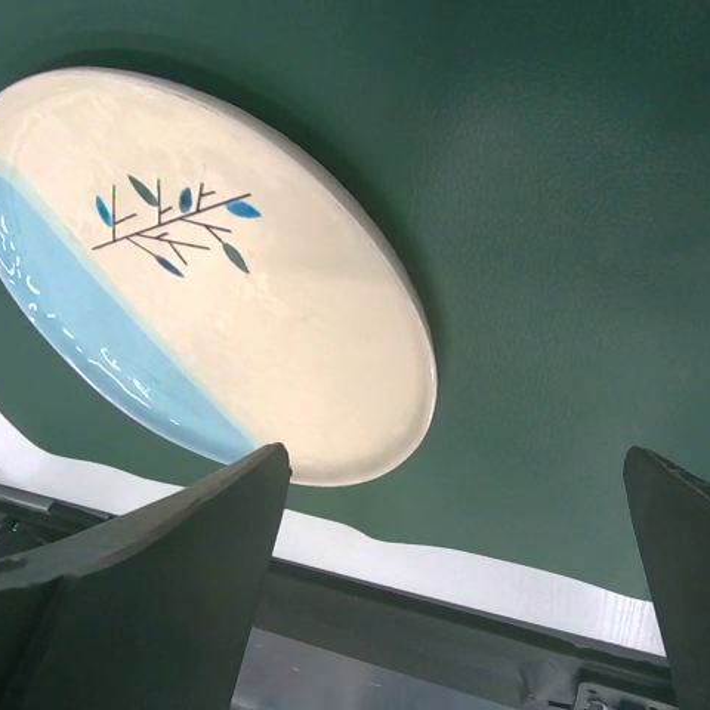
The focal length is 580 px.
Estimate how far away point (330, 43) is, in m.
0.15
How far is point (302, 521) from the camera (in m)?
0.37
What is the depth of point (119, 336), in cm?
26.8
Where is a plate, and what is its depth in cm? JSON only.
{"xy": [195, 265], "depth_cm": 22.0}
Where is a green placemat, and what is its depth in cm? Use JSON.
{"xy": [623, 193], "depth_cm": 16.1}
